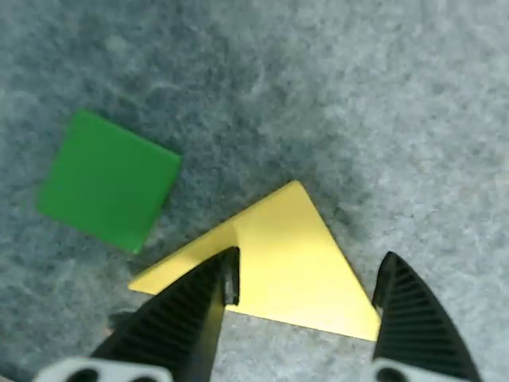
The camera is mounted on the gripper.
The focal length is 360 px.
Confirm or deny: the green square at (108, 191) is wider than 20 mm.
yes
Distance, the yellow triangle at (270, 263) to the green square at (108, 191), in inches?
around 2.3 in
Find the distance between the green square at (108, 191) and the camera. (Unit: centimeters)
around 11.5 cm
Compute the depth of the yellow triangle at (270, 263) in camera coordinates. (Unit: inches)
around 4.8 in
